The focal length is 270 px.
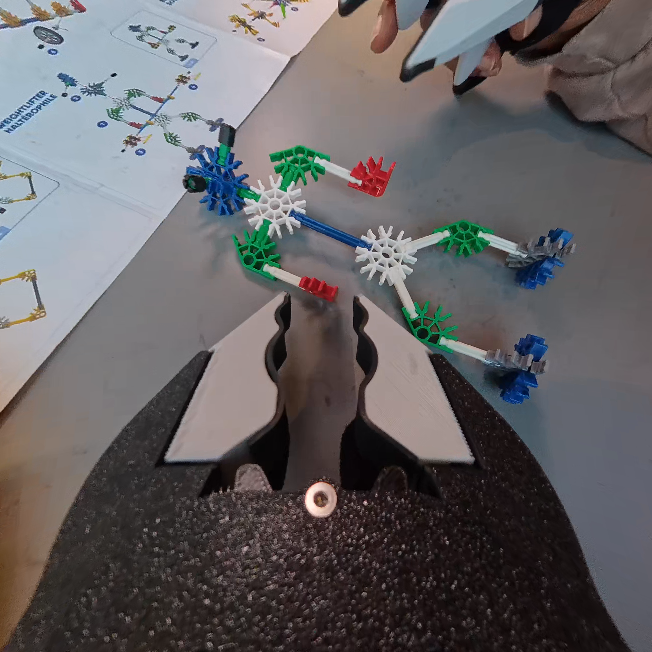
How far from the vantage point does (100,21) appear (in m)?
0.227

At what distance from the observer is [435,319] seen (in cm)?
16.0

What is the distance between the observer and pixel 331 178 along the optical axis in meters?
0.203

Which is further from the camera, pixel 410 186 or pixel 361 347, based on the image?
pixel 410 186

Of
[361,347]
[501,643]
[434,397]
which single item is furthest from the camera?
[361,347]

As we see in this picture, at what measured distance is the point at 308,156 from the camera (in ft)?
0.576

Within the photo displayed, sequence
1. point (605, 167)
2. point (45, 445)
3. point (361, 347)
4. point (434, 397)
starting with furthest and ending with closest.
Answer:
point (605, 167), point (45, 445), point (361, 347), point (434, 397)

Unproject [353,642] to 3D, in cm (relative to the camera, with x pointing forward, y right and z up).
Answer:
(3.7, 0.4, -4.3)

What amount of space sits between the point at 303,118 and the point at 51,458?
27.1cm

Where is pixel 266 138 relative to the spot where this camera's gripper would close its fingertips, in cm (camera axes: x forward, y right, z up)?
(5.7, -4.6, 12.9)

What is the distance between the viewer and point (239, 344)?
0.322ft

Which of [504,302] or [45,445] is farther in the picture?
[504,302]

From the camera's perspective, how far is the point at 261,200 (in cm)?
17.0

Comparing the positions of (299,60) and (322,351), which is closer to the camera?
(322,351)

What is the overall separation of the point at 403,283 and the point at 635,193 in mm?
235

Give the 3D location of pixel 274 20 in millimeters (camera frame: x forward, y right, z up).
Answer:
(256, -48, 286)

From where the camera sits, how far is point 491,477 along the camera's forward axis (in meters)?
0.060

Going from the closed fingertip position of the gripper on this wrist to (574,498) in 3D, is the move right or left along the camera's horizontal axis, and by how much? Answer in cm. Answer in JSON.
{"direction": "right", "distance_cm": 13.3}

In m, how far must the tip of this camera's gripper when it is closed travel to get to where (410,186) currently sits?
0.125

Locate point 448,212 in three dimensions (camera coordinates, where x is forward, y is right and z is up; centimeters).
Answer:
(20.3, 9.1, 8.4)

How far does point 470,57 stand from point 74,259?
25.6cm

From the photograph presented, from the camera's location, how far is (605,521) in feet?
0.473

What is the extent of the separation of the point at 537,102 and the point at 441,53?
210 mm

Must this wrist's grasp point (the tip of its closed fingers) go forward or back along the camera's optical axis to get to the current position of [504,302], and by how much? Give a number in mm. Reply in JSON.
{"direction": "forward", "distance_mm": 30}

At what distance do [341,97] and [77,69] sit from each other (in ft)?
0.673

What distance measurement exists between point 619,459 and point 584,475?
26 mm

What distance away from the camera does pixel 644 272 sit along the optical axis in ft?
0.662
